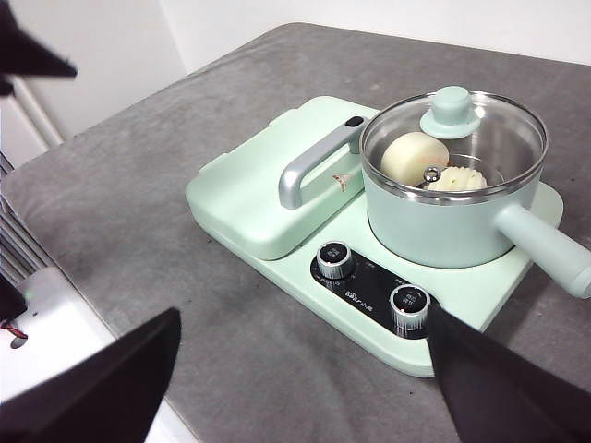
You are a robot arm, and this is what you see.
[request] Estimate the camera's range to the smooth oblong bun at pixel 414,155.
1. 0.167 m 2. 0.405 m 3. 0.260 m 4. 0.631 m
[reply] 2.
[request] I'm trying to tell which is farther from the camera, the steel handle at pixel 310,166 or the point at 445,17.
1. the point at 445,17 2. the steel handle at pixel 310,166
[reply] 1.
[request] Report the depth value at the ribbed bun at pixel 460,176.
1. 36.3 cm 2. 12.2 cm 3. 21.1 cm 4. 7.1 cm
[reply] 1.
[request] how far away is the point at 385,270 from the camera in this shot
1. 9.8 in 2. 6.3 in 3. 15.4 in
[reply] 3.
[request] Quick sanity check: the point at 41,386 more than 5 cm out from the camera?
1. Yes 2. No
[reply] 1.
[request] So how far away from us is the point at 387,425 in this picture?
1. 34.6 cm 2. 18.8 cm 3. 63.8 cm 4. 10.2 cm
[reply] 1.
